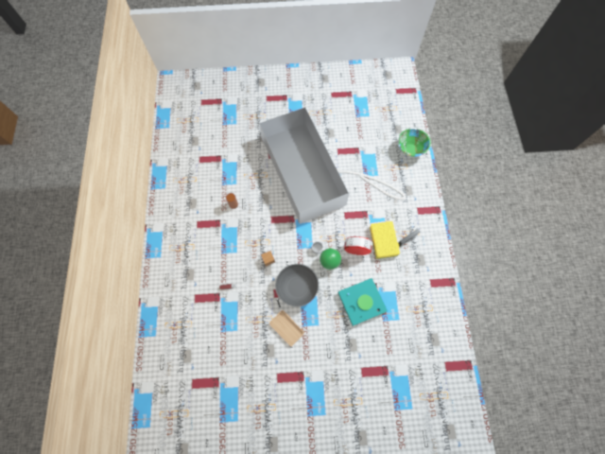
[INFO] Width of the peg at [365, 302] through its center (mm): 44
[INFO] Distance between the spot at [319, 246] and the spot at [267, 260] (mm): 168
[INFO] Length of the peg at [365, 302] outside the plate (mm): 6
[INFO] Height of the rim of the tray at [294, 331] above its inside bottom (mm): 8
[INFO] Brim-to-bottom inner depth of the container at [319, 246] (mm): 23
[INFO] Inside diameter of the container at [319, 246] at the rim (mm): 31
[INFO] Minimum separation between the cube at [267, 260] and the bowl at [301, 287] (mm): 41
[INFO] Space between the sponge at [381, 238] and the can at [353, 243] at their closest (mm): 12
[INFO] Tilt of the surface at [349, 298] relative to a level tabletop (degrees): 1
